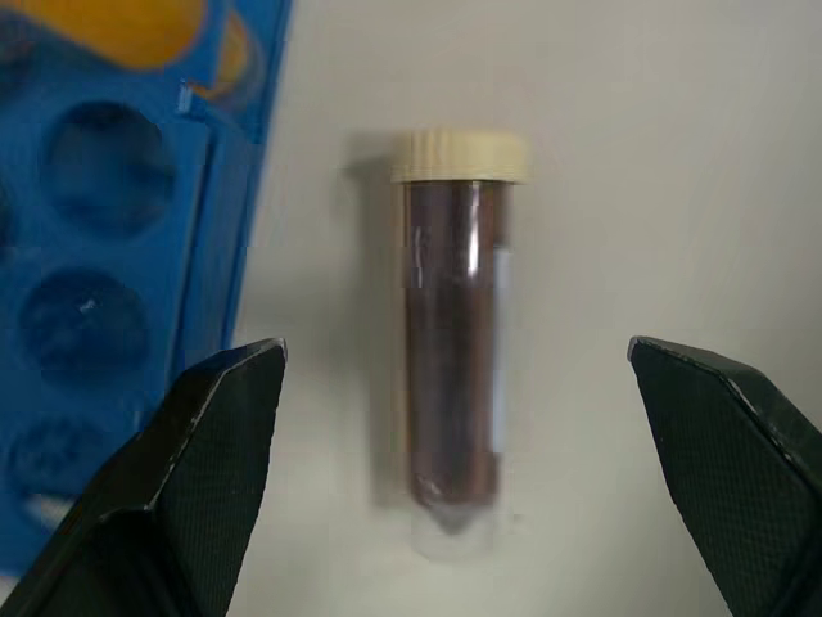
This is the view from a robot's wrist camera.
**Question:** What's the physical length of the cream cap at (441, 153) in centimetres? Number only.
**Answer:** 3.6

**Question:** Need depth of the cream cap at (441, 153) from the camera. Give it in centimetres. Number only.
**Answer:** 12.7

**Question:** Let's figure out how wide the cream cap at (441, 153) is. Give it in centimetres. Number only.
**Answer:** 1.2

